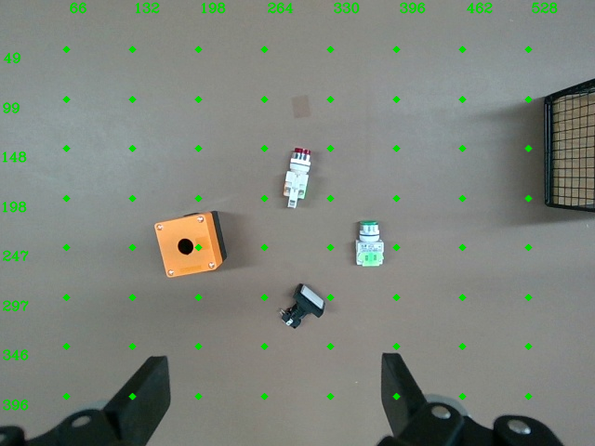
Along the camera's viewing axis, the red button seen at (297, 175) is 0.50 meters out.
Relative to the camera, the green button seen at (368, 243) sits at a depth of 0.52 meters.
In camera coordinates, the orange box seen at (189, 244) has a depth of 0.50 meters.
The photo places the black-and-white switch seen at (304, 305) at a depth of 0.53 meters.
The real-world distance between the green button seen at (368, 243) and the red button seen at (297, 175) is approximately 0.14 meters.
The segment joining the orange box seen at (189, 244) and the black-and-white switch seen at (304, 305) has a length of 0.19 meters.
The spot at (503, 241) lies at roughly 0.54 meters from the camera.
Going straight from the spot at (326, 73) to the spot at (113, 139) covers 0.33 meters.
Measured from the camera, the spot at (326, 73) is 0.51 meters away.
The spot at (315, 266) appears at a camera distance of 0.55 meters.
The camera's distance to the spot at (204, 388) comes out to 0.59 meters.
